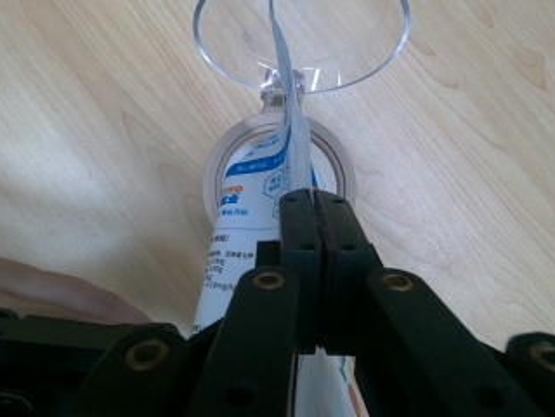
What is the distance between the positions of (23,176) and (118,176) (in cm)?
6.7

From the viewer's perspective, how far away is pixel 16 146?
0.883 ft

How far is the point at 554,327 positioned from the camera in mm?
304

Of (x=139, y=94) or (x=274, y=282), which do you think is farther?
(x=139, y=94)

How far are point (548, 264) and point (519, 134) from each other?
109mm

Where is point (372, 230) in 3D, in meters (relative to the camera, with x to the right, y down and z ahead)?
(0.073, 0.017, 0.292)

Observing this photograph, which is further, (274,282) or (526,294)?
(526,294)

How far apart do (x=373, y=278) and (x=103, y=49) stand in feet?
0.93

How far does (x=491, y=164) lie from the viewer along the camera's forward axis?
30.3cm

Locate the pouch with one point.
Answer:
[259,200]

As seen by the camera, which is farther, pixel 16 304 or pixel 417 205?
pixel 417 205

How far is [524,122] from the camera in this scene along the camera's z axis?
307mm

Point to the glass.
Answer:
(302, 44)

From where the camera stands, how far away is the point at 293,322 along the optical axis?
0.210 feet

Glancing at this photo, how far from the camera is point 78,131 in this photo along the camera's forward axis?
0.27m

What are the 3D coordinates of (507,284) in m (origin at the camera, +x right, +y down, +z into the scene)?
(0.185, 0.061, 0.301)

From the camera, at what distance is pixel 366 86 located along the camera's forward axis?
296 millimetres

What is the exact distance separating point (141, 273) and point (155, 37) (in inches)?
6.92

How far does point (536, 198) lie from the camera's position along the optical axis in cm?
30.6
